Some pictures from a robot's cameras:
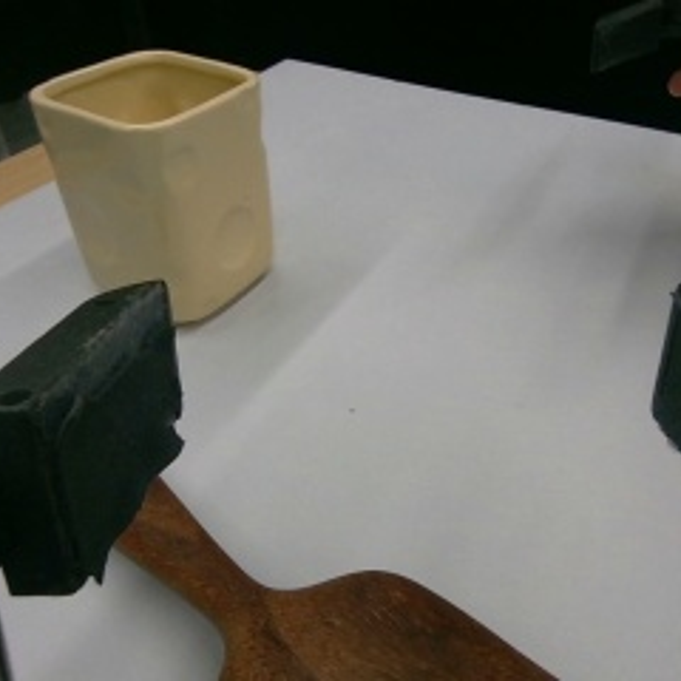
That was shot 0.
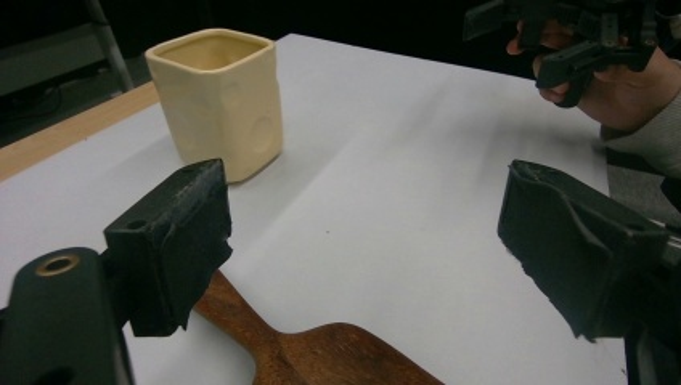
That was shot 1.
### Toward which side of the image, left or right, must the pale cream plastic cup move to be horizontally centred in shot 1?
Right.

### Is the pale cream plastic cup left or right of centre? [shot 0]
Left.

